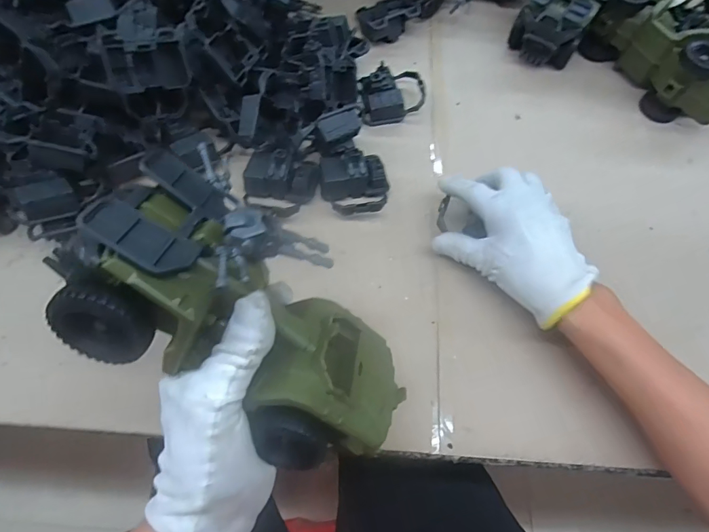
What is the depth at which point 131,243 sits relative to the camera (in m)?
0.179

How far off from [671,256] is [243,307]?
430 mm

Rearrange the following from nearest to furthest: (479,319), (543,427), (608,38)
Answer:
(543,427) < (479,319) < (608,38)

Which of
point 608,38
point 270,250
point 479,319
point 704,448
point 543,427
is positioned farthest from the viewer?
point 608,38

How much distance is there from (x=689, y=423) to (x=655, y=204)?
249 millimetres

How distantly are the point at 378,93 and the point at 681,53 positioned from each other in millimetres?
329

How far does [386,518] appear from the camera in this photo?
427 millimetres

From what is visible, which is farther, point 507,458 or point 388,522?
point 388,522

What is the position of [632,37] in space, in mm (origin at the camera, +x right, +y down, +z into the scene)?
(331, -272, 518)

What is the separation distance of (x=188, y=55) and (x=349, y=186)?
196 mm

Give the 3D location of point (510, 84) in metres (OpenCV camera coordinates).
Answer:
(0.190, -0.221, 0.529)

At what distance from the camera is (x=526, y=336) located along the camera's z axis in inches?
14.68

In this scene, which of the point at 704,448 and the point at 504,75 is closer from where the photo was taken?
the point at 704,448

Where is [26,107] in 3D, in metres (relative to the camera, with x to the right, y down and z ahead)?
(-0.291, -0.141, 0.387)

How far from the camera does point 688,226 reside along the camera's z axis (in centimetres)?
44.1

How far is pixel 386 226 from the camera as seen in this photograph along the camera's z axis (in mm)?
428

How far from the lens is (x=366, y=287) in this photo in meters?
0.397

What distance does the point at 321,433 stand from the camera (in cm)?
22.7

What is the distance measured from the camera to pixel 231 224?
0.621ft

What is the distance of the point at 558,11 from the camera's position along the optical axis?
492mm

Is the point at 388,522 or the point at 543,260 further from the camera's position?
the point at 388,522

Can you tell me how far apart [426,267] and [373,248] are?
2.10 inches

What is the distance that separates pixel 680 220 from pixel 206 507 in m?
0.495
